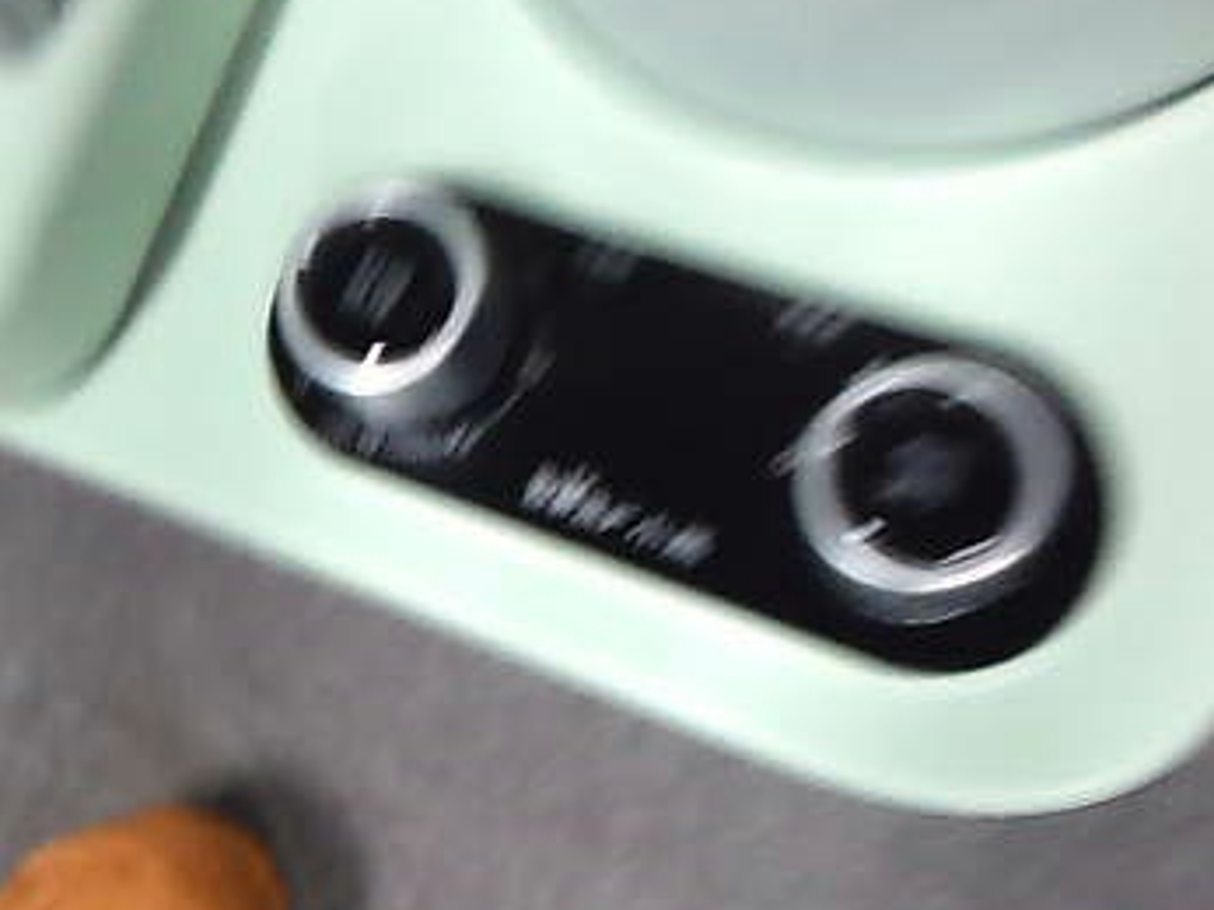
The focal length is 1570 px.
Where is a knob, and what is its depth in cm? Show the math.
Location: (393, 309)
Endpoints: (351, 198), (431, 426)
Span in pixels = √((431 − 351)² + (426 − 198)²) = 242 px
Real span ≈ 3.7 cm
Distance from the camera = focal length × real span ÷ span in pixels = 1570 × 3.7 ÷ 242 = 24.0 cm
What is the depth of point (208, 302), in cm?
26.8
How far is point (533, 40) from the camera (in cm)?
26.0
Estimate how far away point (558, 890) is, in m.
0.29
